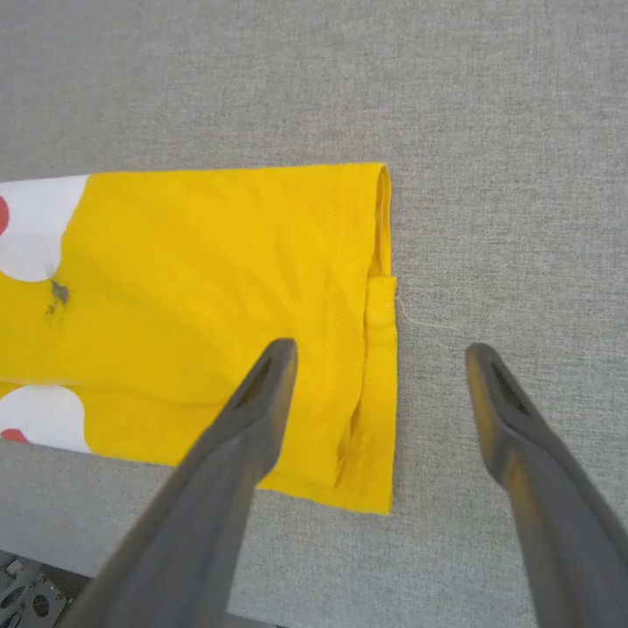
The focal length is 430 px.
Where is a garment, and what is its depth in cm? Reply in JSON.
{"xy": [51, 312], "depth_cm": 20.2}
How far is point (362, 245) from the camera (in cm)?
16.2
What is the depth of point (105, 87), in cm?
21.0
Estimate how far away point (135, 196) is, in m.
0.187
